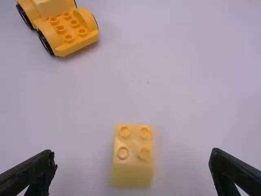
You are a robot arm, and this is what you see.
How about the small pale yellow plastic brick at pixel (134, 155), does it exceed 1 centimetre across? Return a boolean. true
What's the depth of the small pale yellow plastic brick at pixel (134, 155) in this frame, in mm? 122 millimetres
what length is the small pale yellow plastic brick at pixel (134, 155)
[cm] 5.0 centimetres
